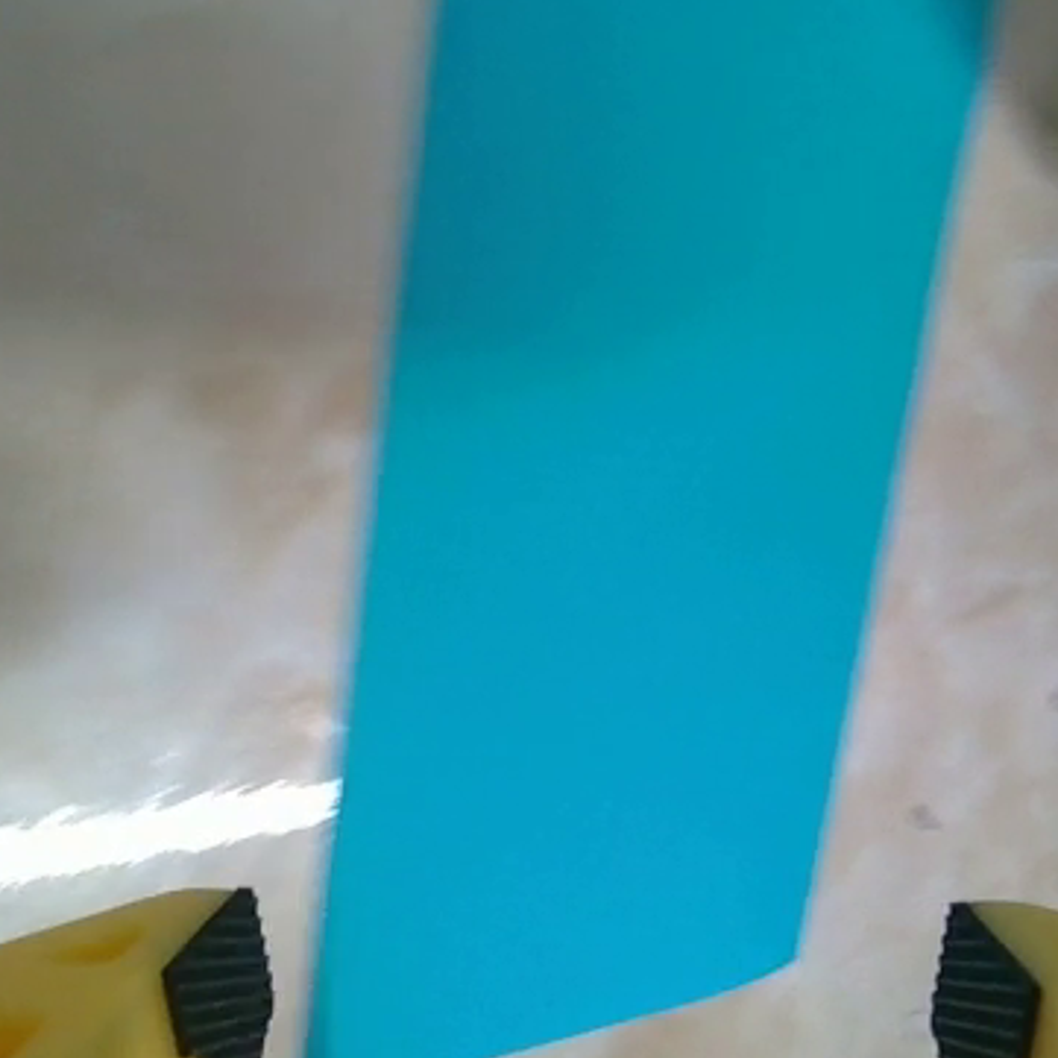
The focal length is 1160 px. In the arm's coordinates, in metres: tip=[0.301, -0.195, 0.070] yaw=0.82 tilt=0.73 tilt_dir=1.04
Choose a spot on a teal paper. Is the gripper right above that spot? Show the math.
Teal paper: pixel (707, 65)
Where the gripper would land: (283, 711)
Offset right in the image: about 0.063 m
Offset up in the image: about 0.074 m
Image right, in the arm's axes = (cos(yaw), sin(yaw)) = (cos(0.82), sin(0.82)) = (0.682, 0.731)
Image up, in the arm's axes = (-sin(yaw), cos(yaw)) = (-0.731, 0.682)
Move = offset right * image right + offset up * image up = 0.063 * (0.682, 0.731) + 0.074 * (-0.731, 0.682) = (-0.011, 0.097) m
New position = tip + move = (0.301, -0.195) + (-0.011, 0.097) = (0.290, -0.098) m
Length of the move = sqrt((-0.011)^2 + 0.097^2) = 0.098 m
Lined up (within 0.02 m)? 0.098 >= 0.02, so no
